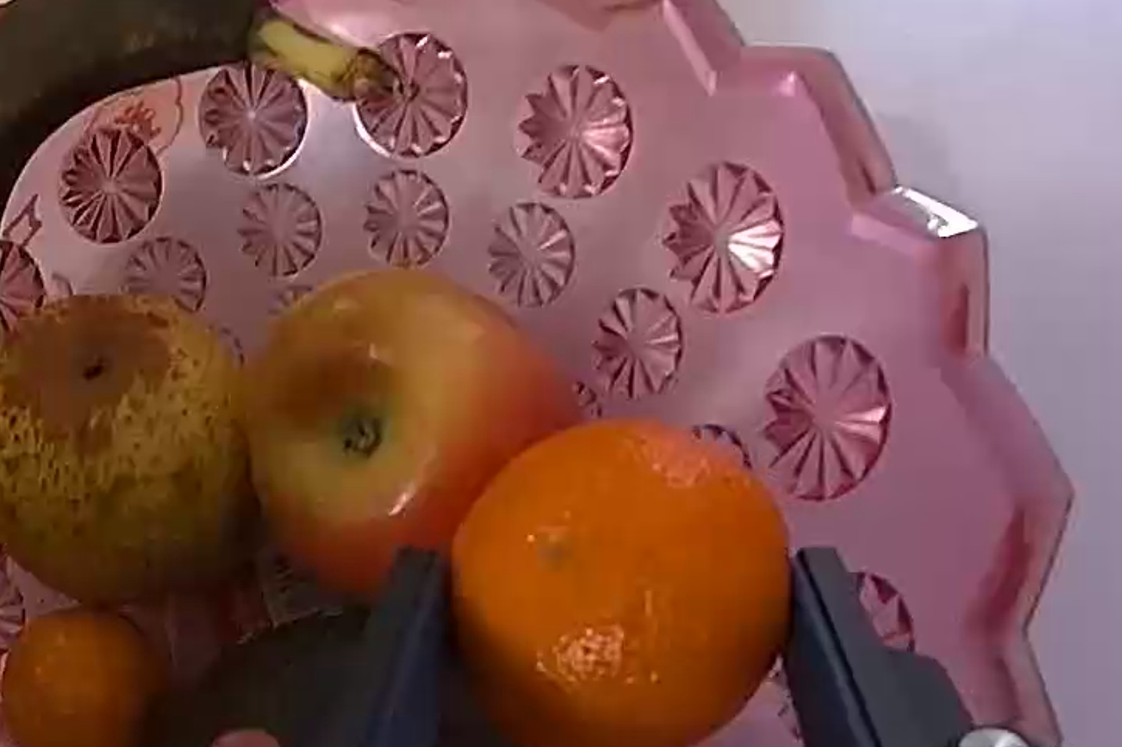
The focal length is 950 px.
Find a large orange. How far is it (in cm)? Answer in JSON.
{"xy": [621, 593], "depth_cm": 9.8}
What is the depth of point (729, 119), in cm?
18.3
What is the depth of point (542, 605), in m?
0.100
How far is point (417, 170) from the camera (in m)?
0.221
